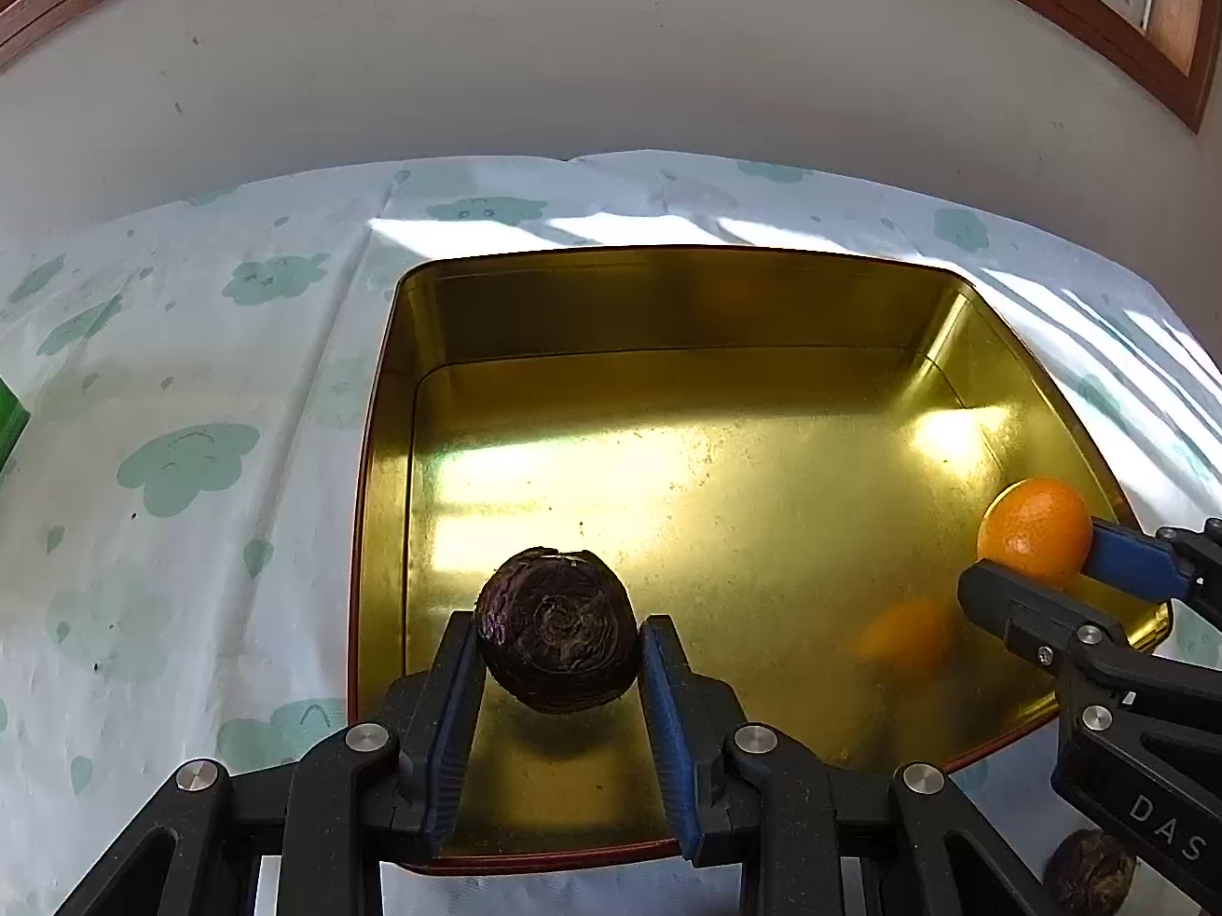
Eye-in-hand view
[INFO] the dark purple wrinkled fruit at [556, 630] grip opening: 1.2 inches.
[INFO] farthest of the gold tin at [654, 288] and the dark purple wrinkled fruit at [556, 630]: The gold tin.
